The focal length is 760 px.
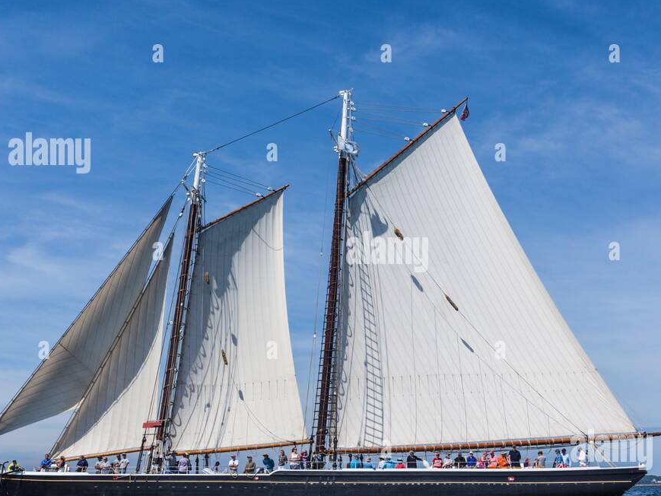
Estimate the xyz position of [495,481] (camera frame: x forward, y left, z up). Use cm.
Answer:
(3982, -887, -1258)

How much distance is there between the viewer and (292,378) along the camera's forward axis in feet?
147

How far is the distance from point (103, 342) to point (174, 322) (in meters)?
4.28

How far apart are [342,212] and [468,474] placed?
57.8 feet

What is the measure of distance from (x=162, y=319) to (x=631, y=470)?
93.0 ft

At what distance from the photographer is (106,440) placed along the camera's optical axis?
44.5m

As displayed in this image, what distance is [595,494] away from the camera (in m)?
40.2

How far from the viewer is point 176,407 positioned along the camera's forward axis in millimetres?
45504

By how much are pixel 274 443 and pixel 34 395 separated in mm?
13494

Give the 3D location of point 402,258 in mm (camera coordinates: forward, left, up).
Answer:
(44838, -4241, -609)

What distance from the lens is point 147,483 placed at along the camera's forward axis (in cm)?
4146

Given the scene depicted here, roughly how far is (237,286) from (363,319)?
8.04 metres

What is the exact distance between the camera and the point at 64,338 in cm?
4388

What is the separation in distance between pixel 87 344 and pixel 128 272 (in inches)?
185

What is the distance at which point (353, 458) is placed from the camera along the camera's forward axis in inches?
1729

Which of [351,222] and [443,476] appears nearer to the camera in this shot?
[443,476]

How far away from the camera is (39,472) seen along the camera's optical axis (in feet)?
137

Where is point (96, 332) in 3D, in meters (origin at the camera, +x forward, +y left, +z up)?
(44.81, 13.43, -4.92)

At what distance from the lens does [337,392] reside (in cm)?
4471
